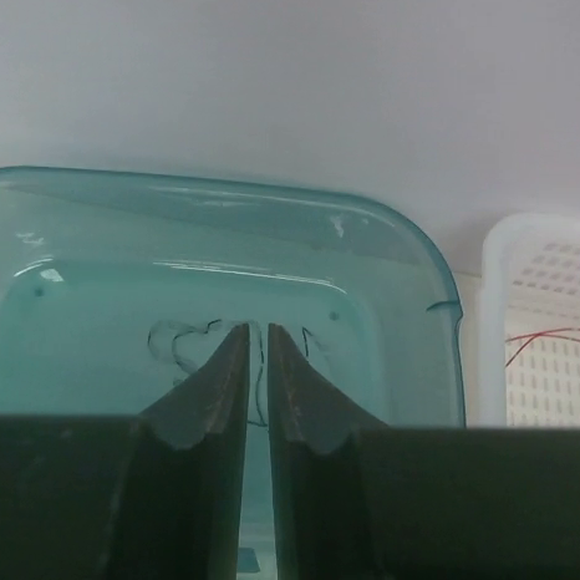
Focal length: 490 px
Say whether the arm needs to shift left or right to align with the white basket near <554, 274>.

right

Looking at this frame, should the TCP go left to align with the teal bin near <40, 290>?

yes

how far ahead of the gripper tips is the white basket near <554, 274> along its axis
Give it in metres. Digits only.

0.155

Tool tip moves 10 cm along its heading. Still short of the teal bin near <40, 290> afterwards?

yes

